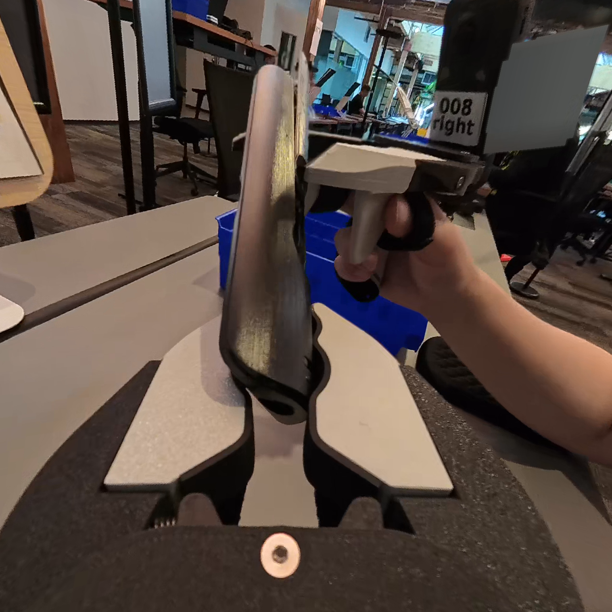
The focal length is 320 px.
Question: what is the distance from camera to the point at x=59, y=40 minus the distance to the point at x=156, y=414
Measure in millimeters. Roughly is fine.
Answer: The gap is 3724 millimeters.

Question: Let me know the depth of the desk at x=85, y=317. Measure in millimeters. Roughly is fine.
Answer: Looks like 350 millimeters.

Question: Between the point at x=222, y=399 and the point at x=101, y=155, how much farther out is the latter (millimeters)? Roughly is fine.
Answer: 3363 millimeters more distance.

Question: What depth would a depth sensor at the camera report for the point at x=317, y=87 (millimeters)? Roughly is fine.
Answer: Around 4484 millimeters.

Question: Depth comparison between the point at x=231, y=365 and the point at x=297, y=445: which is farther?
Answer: The point at x=297, y=445 is the farther one.

